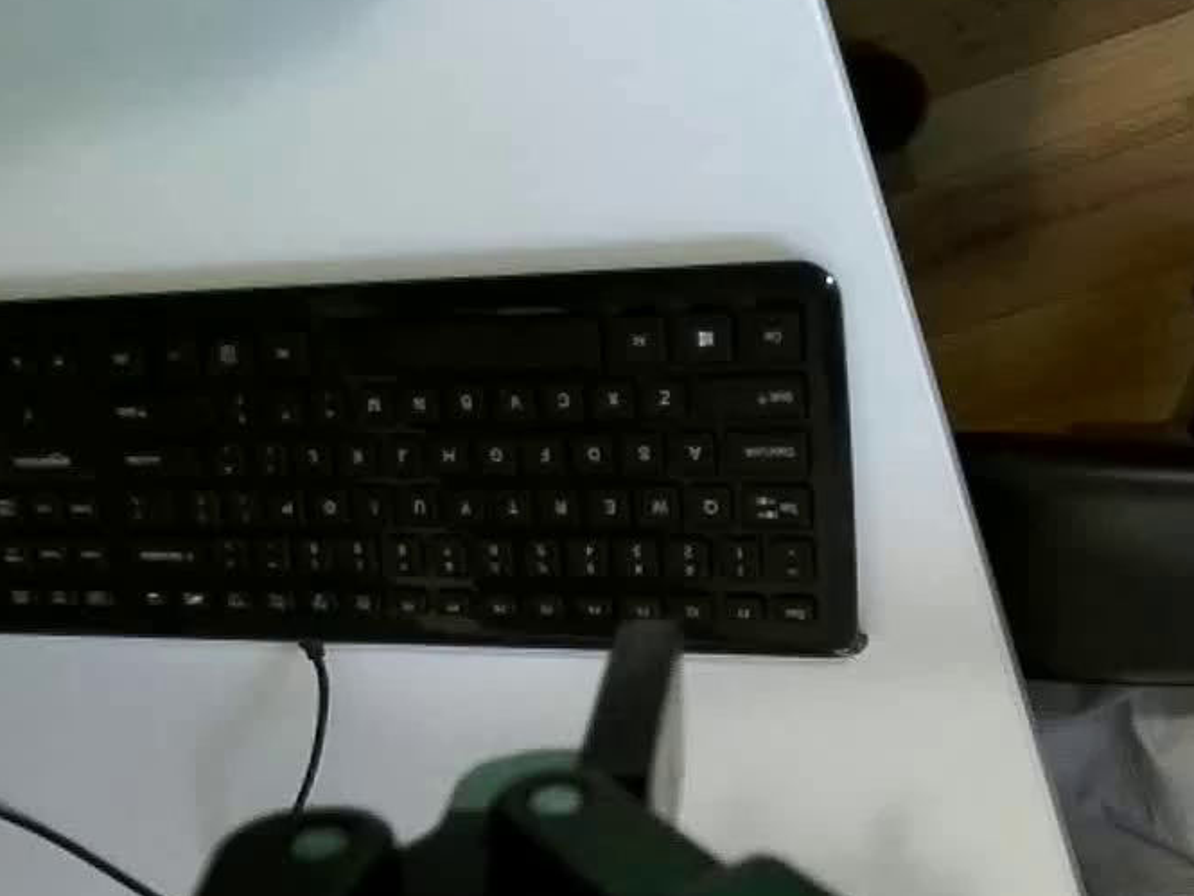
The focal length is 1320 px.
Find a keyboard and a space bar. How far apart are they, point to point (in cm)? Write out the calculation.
Keyboard: pixel (471, 458), depth ≈ 48.1 cm
Space bar: pixel (543, 342), depth ≈ 46.2 cm
Gap across the image ≈ 5.0 cm
Depth gap = 48.1 - 46.2 = 1.9 cm
Total distance = sqrt(gap across the image^2 + depth gap^2) = sqrt(5.0^2 + 1.9^2) = 5.3 cm
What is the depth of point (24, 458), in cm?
53.0
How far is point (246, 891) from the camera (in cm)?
10.1
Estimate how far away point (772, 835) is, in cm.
51.9
